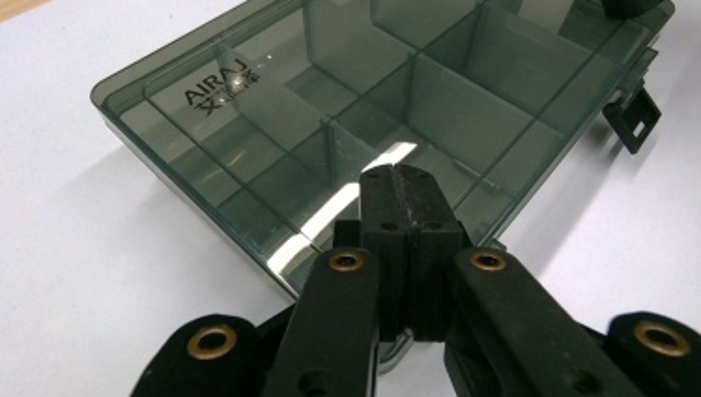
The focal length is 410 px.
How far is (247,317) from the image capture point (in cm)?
14.5

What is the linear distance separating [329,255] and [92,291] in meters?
0.12

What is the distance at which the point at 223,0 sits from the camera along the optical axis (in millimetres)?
245

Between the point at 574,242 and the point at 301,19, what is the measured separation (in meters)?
0.15

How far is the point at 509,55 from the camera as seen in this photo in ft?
0.60

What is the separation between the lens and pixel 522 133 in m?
0.14

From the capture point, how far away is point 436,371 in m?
0.13

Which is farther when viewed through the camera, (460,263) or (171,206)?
(171,206)

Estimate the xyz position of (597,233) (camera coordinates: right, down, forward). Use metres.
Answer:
(0.101, 0.014, 0.161)

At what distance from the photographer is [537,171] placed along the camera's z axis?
12.7cm

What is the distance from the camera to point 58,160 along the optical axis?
0.602 feet

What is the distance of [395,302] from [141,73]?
126mm

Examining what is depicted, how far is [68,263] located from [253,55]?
0.11 m

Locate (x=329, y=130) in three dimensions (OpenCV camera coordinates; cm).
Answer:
(-0.7, -2.3, 13.8)

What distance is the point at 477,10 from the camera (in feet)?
0.57

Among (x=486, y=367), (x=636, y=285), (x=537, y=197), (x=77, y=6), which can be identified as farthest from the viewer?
(x=77, y=6)

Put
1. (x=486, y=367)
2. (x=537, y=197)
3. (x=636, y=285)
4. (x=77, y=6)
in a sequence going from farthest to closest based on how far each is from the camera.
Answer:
(x=77, y=6)
(x=537, y=197)
(x=636, y=285)
(x=486, y=367)

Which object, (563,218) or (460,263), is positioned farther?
(563,218)

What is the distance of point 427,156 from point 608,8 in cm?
9.2

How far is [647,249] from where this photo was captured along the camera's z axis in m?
0.16

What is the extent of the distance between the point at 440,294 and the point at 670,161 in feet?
0.55

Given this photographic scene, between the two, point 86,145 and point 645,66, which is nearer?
point 645,66

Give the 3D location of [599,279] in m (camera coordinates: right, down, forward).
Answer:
(0.095, 0.031, 0.150)
